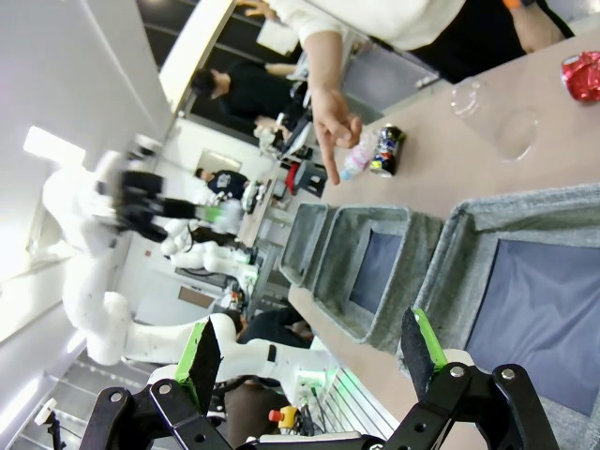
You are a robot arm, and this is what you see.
> Distance of the spot at <161, 22> from the lens in cm? Roughly is fine. Say it as you would aloud.
four hundred fifty-six centimetres
> Distance of the spot at <180, 128> from the lens in cm? Roughly is fine. Say it as you would aloud.
five hundred forty-one centimetres
> Distance of the spot at <483, 124> from the lens in cm? Roughly is fine. Say it as you would aloud.
thirty-eight centimetres
> Distance of the spot at <523, 238> from the lens in cm? Roughly is fine. Say it as you would aloud.
thirty-four centimetres
